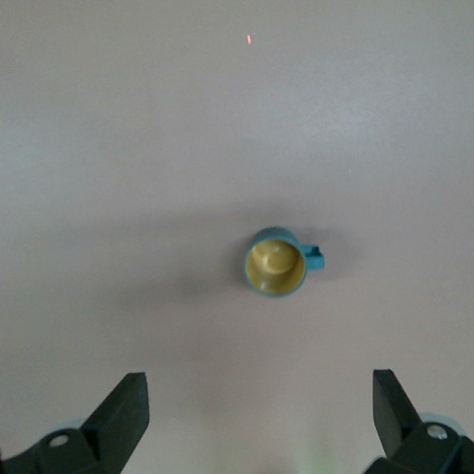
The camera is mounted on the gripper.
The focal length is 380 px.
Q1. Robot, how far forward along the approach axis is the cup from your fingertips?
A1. 41.5 centimetres.

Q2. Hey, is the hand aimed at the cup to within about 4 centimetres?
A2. Yep.

